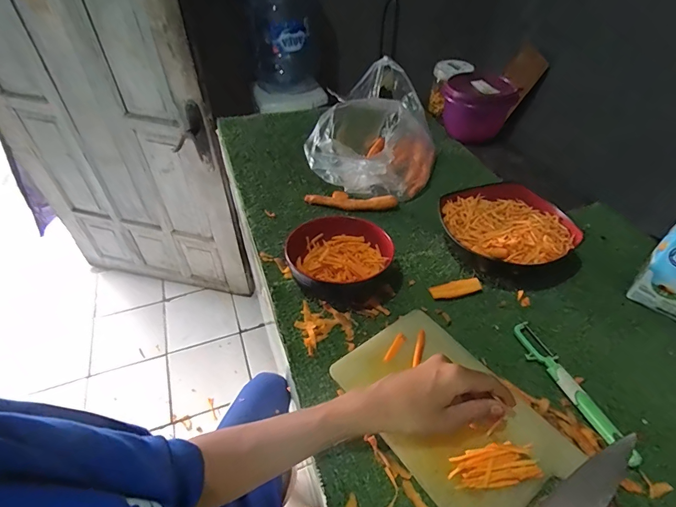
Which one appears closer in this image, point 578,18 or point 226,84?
point 226,84

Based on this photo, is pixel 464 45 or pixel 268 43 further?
pixel 464 45

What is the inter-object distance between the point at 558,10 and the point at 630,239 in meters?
1.396

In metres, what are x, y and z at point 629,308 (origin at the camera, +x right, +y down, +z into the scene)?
(0.391, 0.074, 0.517)

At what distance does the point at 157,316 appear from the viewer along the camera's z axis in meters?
1.872

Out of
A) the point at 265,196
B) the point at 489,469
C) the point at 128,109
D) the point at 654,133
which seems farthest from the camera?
the point at 128,109

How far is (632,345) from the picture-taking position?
0.475 meters

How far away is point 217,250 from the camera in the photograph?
5.611 feet

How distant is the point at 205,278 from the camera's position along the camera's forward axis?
74.51 inches

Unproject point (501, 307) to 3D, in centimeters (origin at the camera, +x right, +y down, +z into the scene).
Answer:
(22.2, 7.3, 52.3)

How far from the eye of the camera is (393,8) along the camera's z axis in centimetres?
164.9

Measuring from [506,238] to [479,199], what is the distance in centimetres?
10.6

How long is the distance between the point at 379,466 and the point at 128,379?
156.4cm

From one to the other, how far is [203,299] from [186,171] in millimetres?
761

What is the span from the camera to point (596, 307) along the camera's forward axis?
51.8 cm

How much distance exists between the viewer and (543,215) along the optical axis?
58.4cm

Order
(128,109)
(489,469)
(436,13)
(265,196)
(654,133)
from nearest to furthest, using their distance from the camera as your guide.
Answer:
(489,469), (265,196), (654,133), (128,109), (436,13)

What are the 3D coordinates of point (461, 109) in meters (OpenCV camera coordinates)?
(0.264, -0.306, 0.818)

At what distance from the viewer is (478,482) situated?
1.171ft

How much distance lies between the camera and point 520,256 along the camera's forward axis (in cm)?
52.1

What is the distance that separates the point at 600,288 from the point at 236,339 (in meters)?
1.483

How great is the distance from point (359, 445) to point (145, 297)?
1.844 metres

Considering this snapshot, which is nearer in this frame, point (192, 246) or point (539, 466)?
point (539, 466)
